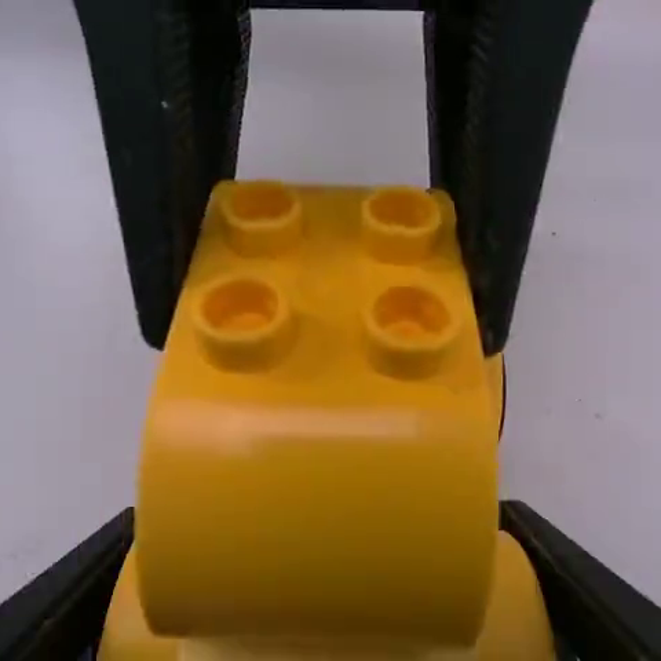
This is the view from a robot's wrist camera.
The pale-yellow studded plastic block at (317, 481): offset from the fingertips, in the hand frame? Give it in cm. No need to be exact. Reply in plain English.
0 centimetres to the left, 4 centimetres up and 3 centimetres back in the gripper frame.
